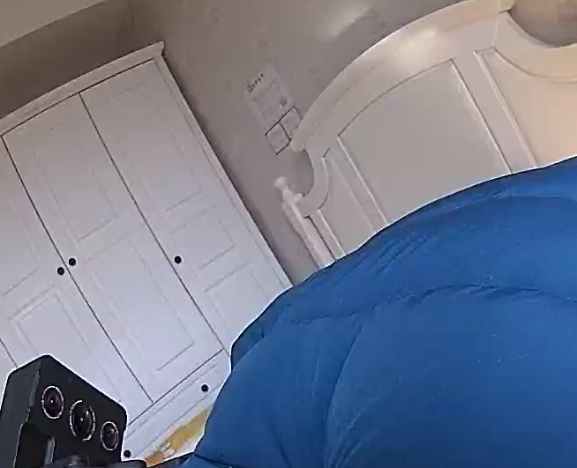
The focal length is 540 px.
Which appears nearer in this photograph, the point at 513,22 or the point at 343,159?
the point at 513,22

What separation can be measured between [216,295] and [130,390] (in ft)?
1.84

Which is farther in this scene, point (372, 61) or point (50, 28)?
point (50, 28)

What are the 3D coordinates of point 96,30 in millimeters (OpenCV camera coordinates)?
(-1042, -1075, 2569)

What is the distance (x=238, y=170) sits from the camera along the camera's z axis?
2482 millimetres

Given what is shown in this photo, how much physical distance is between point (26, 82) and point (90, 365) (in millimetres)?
1402

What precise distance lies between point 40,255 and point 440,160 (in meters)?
1.65

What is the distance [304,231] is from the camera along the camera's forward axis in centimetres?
214.8

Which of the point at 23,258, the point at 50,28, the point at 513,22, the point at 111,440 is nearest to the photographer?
the point at 111,440

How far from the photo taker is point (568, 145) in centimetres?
111.2

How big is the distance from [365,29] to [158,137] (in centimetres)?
125.5

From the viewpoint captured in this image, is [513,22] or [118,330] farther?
[118,330]

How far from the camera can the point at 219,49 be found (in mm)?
2187

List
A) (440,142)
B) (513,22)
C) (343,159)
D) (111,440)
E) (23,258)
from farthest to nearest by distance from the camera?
(23,258), (343,159), (440,142), (513,22), (111,440)

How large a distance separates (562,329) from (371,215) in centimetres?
173.1

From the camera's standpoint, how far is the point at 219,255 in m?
2.46

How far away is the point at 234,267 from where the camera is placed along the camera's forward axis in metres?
2.46

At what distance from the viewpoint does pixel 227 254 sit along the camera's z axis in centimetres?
246.8

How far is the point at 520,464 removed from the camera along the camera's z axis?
2.75 inches

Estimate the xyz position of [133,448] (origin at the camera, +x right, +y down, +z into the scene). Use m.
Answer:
(-0.689, 0.832, 2.093)

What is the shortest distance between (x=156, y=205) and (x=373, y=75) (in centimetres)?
125.9

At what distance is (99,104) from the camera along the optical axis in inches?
94.13

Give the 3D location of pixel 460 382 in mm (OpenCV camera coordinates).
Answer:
(29, 25, 85)
